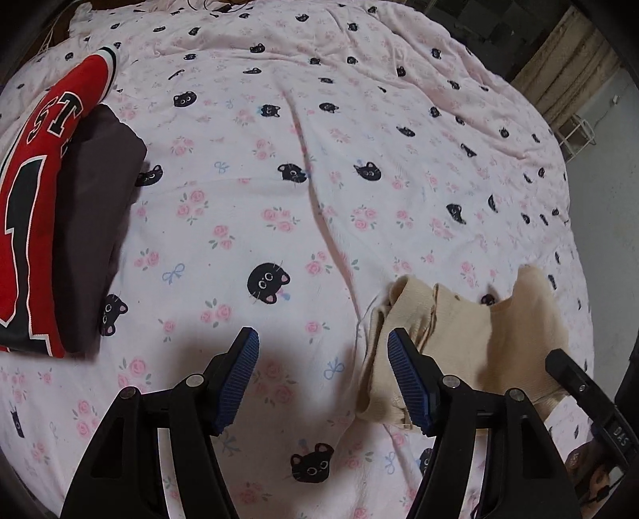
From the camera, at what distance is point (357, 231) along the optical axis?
21.8cm

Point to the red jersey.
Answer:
[36,192]

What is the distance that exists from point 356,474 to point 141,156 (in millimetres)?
321

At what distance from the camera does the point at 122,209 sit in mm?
151

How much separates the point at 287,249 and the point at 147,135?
0.721ft

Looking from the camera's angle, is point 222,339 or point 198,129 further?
point 198,129

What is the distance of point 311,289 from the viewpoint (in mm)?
183

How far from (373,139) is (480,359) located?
0.939 ft

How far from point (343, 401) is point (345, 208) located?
16.5 cm

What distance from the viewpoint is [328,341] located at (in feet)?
0.551

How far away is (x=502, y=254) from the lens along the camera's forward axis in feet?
0.882

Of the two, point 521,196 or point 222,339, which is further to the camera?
point 521,196

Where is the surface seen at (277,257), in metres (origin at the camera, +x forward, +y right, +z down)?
(0.186, -0.032, -0.010)

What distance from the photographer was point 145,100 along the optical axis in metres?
0.221

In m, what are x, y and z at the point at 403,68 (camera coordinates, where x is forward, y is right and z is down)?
(0.405, 0.195, -0.475)

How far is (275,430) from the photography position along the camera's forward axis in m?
0.130

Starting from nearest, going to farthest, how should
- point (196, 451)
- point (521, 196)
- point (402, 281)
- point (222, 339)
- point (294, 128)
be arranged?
point (196, 451)
point (222, 339)
point (402, 281)
point (294, 128)
point (521, 196)

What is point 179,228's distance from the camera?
0.170m
